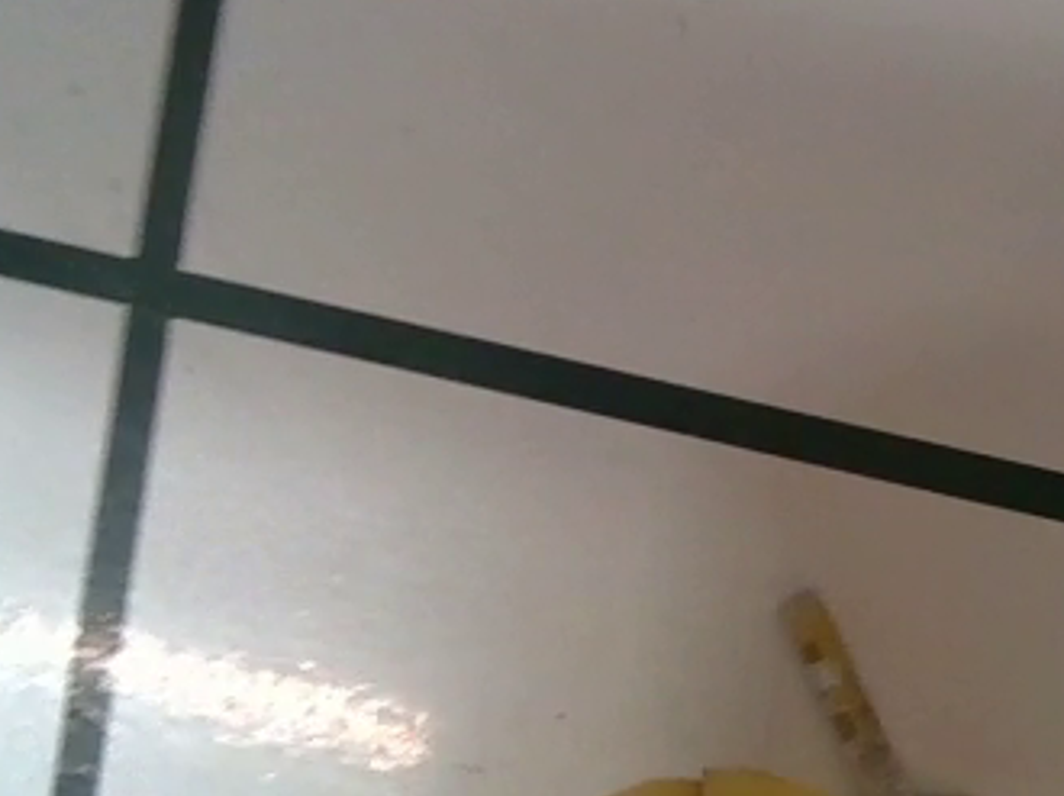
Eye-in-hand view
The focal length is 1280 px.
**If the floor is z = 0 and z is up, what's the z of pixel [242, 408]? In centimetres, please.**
0.0 centimetres

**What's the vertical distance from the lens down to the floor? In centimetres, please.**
10.2 centimetres

